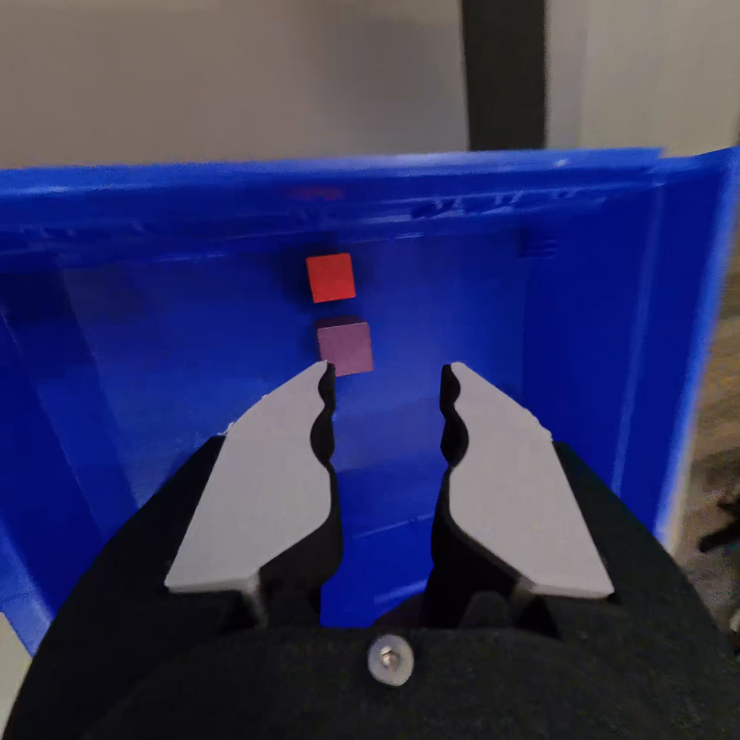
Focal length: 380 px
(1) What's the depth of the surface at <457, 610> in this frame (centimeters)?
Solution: The surface at <457, 610> sits about 16.2 centimeters away.
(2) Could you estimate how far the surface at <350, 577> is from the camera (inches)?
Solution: 8.7 inches or so.
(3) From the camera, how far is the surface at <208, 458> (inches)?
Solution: Around 3.4 inches.
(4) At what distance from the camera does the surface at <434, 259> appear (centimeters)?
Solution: 21.7 centimeters from the camera.
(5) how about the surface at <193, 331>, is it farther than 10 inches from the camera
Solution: no
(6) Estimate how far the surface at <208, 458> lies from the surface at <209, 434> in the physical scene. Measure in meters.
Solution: About 0.136 meters.
